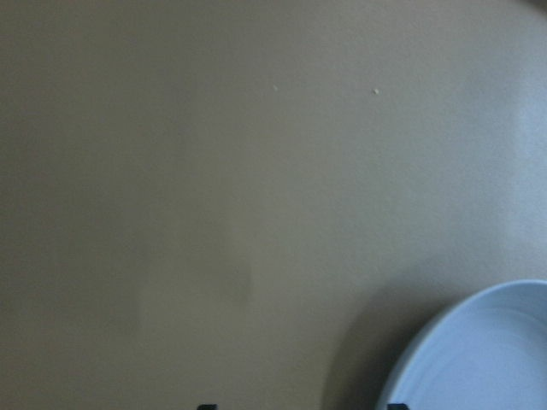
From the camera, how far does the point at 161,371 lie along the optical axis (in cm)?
20.1

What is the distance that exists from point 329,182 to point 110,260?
0.128 m

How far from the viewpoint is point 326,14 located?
9.47 inches

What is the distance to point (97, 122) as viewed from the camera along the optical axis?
0.645ft

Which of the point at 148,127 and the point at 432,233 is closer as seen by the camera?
the point at 148,127

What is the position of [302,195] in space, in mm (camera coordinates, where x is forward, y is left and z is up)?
(231, -17, 7)

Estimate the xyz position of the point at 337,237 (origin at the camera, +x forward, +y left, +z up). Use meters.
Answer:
(0.237, -0.038, -0.018)

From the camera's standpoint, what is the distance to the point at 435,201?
261mm

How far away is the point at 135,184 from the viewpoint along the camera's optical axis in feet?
0.659

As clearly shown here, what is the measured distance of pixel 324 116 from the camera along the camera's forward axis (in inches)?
9.35

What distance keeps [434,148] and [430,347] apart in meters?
0.128

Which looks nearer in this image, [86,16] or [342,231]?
[86,16]

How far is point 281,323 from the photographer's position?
223 mm

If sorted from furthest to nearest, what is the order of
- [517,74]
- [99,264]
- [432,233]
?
1. [517,74]
2. [432,233]
3. [99,264]

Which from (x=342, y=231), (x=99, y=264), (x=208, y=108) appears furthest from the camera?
(x=342, y=231)

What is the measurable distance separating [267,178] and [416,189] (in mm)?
101

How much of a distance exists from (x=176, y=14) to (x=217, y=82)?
0.041m

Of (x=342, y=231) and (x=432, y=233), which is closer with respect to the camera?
(x=342, y=231)

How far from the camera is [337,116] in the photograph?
240mm

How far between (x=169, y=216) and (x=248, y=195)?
0.044 m

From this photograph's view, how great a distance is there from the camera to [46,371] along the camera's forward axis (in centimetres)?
18.5

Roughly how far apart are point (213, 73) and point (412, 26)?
0.458 ft

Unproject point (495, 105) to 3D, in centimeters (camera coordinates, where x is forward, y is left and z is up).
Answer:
(28.1, -15.7, 7.2)
